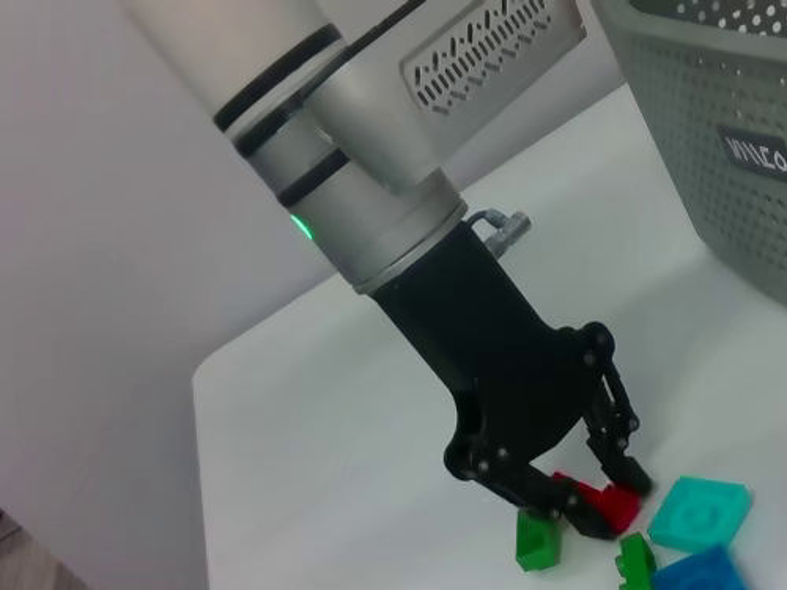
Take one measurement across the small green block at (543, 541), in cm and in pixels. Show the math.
Real span ≈ 2.0 cm
Endpoints: (517, 541), (559, 541)
Span in pixels = 559 − 517 = 42 px
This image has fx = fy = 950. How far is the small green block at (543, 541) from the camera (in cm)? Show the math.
Distance from the camera = focal length × real span ÷ span in pixels = 950 × 2.0 ÷ 42 = 45.2 cm
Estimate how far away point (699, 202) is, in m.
0.506
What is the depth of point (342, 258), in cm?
34.0
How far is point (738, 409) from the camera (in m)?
0.446
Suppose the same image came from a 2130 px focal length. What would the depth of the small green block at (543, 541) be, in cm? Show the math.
Distance from the camera = focal length × real span ÷ span in pixels = 2130 × 2.0 ÷ 42 = 101.4 cm
